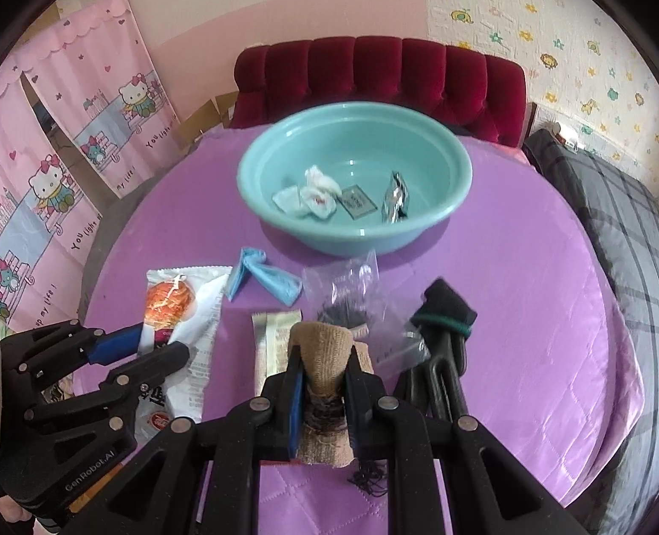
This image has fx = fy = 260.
What's the range from the camera to pixel (530, 389)? Measure in cm. Format: JSON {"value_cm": 19}
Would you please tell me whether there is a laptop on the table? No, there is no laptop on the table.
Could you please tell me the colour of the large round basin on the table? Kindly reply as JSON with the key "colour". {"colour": "turquoise"}
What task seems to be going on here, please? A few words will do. Picking up items from a table
